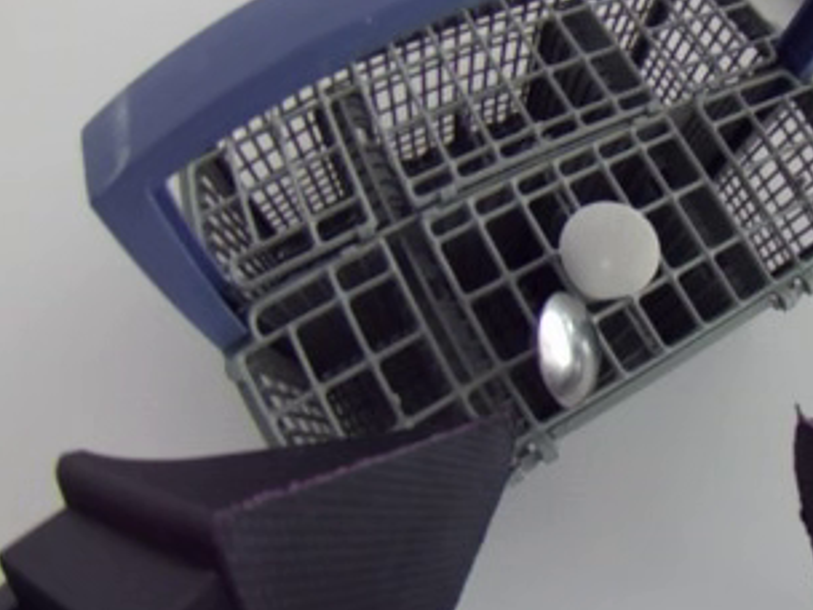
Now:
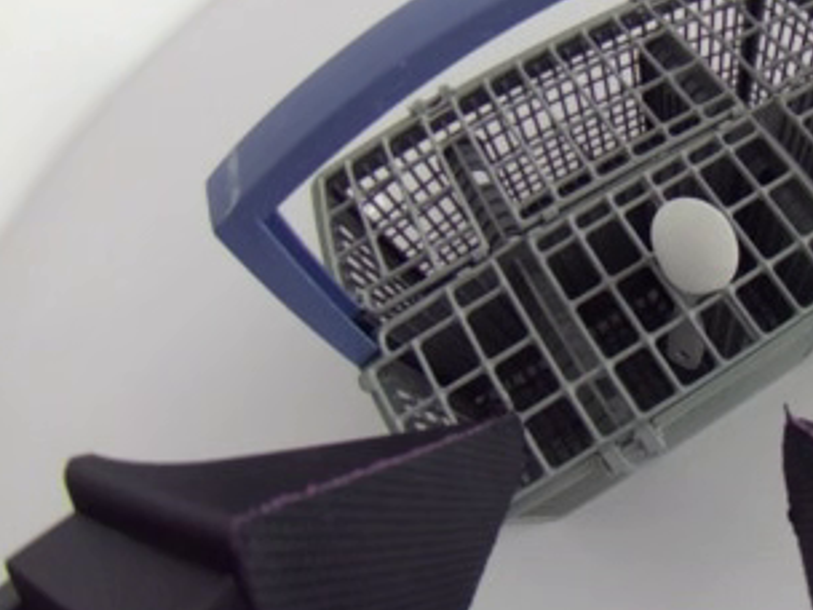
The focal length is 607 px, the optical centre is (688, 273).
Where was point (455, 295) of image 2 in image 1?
[337, 277]
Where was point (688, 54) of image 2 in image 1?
[607, 38]
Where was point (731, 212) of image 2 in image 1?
[644, 217]
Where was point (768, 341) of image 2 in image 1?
[670, 355]
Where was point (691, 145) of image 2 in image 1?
[603, 138]
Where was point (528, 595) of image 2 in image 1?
hidden
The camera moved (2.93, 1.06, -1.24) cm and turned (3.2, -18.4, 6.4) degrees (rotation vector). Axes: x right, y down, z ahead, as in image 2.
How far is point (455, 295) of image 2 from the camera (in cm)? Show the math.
In image 1: (337, 277)
Lens distortion: too large to triangulate
Depth ≈ 18.1 cm
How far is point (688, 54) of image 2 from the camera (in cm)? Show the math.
In image 1: (607, 38)
Lens distortion: too large to triangulate
Depth ≈ 21.8 cm
